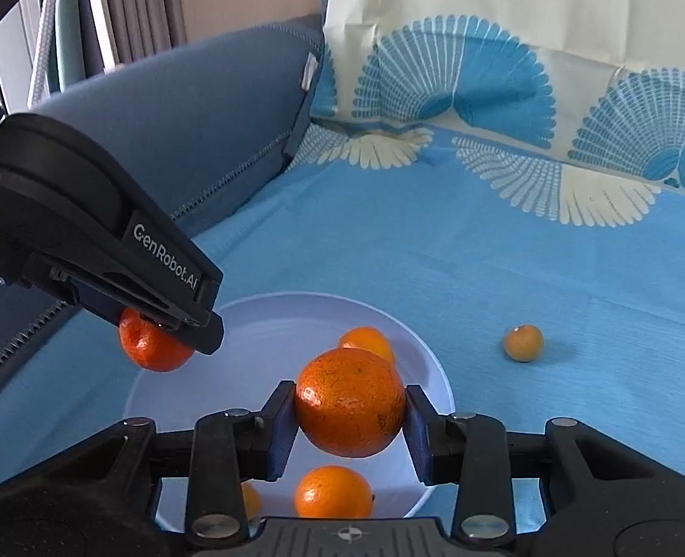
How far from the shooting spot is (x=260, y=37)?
53.8cm

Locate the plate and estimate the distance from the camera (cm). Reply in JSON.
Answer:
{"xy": [430, 366], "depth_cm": 27.1}

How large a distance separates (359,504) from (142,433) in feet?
0.47

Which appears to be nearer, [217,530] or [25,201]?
[217,530]

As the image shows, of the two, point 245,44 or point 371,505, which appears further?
point 245,44

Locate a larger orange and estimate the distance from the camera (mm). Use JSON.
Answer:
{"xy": [349, 403], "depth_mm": 117}

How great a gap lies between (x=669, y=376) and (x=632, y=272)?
0.12 metres

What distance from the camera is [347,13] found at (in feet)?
1.69

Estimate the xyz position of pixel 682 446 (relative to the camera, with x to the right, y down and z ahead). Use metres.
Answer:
(0.221, 0.108, 0.221)

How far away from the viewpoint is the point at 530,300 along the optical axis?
0.34 m

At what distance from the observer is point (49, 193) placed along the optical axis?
0.08 m

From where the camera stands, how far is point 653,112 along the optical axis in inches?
16.32

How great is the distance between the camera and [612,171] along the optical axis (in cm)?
47.0

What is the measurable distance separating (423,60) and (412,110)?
0.07 meters

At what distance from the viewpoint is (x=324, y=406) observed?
0.385 ft

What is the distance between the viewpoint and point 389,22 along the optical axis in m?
0.51

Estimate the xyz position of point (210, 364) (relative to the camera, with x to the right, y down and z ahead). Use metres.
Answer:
(-0.088, 0.057, 0.292)

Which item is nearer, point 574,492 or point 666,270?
point 574,492

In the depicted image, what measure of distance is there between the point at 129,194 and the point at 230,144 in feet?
1.28
